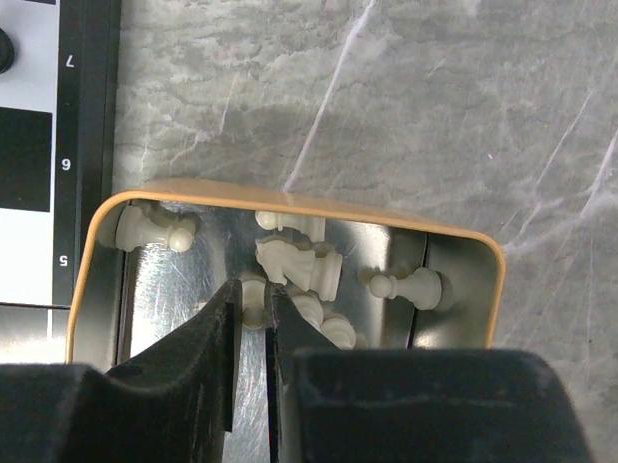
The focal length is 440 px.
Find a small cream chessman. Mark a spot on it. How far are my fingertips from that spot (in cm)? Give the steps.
Where the fingertips would meet: at (254, 292), depth: about 14.9 cm
Small cream chessman: at (417, 287), depth: about 15.9 cm
Ahead = object depth - fingertip depth = 15.9 - 14.9 = 1.0 cm
Right of the fingertips: about 6.0 cm
Down from the fingertips: about 0.0 cm
Total distance = sqrt(ahead^2 + right^2 + down^2) = sqrt(1.0^2 + 6.0^2 + 0.0^2) = 6.1 cm
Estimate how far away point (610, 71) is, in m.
0.168
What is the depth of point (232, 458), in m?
0.179
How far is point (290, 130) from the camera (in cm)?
16.0
